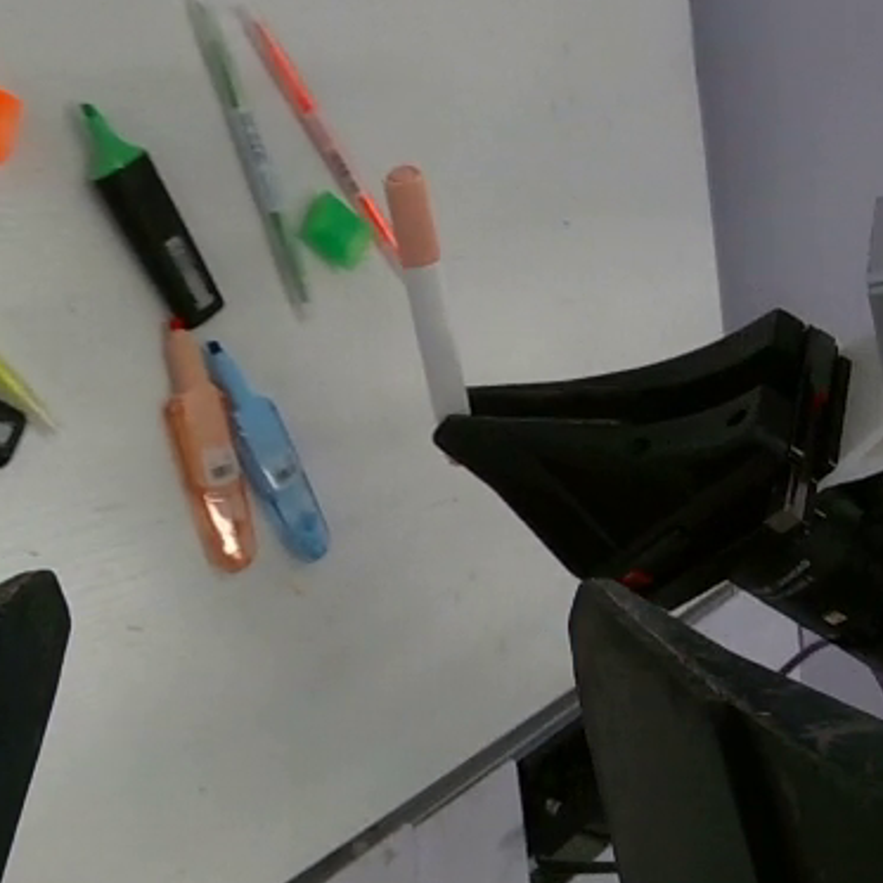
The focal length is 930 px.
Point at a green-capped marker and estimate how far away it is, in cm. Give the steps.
Location: (119, 169)
Edges: (81, 108), (211, 317)
Apparent size = √((211 − 81)² + (317 − 108)²) = 246 px
Real size ≈ 9.8 cm
Depth = focal length × real size / apparent size = 930 × 9.8 / 246 = 37.0 cm
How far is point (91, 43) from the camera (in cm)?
37.8
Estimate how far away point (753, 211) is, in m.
0.747
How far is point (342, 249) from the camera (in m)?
0.458
